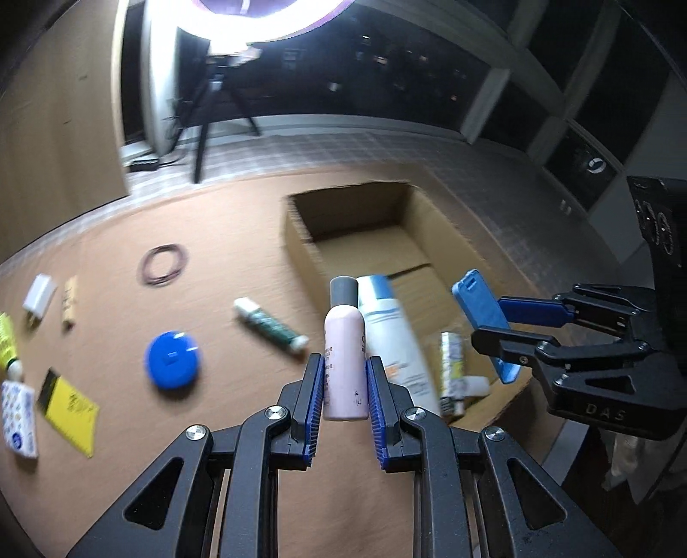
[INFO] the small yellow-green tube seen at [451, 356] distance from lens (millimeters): 233
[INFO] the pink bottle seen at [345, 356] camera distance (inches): 4.4
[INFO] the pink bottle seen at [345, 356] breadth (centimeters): 1.8
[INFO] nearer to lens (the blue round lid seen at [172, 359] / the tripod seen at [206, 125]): blue round lid
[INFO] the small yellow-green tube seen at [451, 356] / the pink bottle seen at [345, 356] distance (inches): 6.4
